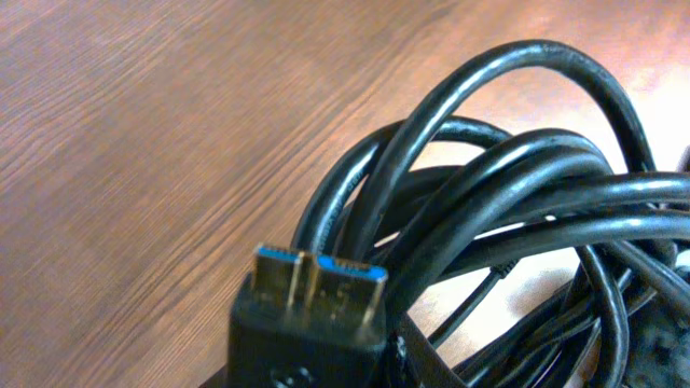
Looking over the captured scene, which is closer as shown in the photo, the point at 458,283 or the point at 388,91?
the point at 458,283

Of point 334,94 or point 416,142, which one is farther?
point 334,94

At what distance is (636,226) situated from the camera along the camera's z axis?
0.091 m

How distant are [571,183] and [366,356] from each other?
0.222 feet

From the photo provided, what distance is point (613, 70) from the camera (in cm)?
41.5

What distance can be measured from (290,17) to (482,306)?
0.339 m

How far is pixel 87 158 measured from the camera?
0.956ft

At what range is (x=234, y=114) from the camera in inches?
12.69

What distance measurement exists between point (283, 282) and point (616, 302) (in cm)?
12.3

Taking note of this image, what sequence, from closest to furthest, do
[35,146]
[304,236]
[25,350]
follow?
1. [304,236]
2. [25,350]
3. [35,146]

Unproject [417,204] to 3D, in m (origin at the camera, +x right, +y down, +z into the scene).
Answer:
(0.021, 0.003, 0.101)

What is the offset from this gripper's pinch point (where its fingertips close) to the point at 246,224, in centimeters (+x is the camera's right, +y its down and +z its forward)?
(-8.3, -0.8, 20.3)

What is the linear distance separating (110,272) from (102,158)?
0.096 metres

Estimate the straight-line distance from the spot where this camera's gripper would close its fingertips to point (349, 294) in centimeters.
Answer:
3.2

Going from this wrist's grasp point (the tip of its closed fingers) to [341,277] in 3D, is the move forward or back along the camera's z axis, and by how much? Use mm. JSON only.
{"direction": "back", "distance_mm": 28}

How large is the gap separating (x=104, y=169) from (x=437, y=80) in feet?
1.065

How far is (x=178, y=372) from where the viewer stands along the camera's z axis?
0.261 meters

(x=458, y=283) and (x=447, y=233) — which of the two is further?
(x=458, y=283)

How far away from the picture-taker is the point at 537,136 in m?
0.090

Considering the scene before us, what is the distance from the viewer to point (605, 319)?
0.126 metres

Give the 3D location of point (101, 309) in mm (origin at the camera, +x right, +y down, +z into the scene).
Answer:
(-186, 88, 264)

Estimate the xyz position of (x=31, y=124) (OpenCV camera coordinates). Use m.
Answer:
(-0.264, -0.059, 0.291)

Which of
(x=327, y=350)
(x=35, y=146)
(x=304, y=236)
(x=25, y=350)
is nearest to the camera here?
(x=327, y=350)

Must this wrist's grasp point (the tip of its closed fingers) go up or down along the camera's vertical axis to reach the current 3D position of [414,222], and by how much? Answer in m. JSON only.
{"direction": "up", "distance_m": 0.027}

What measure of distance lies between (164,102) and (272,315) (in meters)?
0.311

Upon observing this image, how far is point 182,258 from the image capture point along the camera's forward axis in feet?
0.928

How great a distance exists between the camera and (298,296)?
0.068 metres
